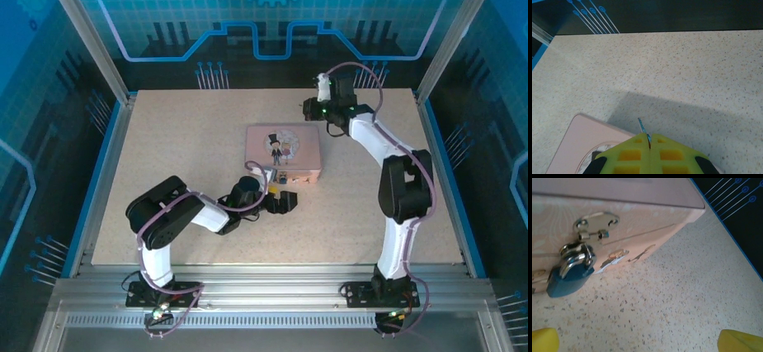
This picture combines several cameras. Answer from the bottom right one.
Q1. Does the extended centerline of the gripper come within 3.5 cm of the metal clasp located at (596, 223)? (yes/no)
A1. no

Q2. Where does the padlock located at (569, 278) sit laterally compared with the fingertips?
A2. 1.5 in left

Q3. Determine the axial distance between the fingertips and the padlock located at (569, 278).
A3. around 0.5 in

